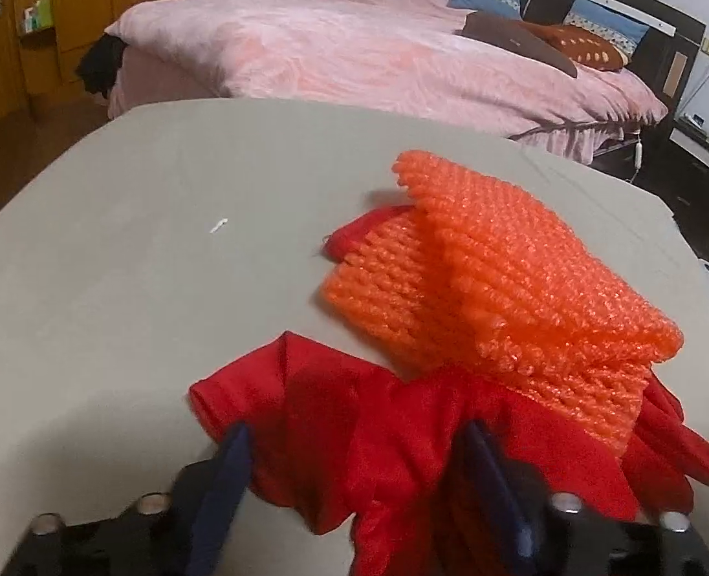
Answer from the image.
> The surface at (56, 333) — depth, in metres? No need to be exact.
approximately 0.14 m
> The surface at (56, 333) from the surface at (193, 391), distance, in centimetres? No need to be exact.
approximately 8 cm
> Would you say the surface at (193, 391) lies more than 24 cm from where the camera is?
no
